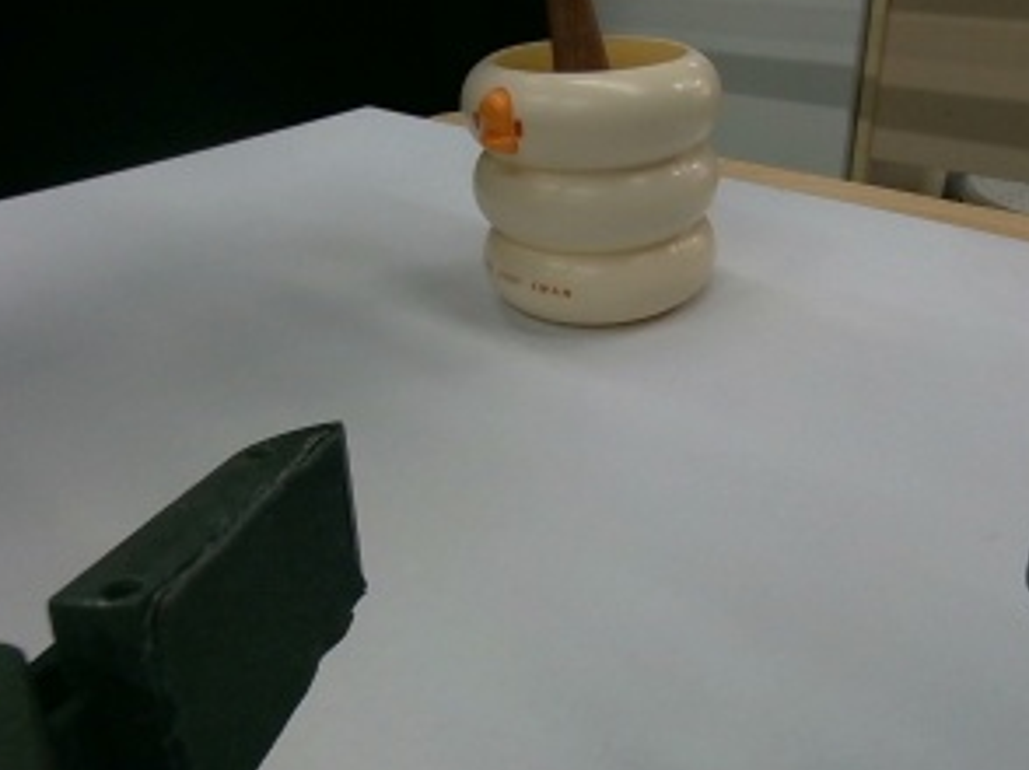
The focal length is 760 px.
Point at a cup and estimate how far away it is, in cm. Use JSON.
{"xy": [596, 166], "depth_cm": 27.9}
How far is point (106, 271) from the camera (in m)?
0.385
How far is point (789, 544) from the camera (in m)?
0.213
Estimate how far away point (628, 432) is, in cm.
25.9
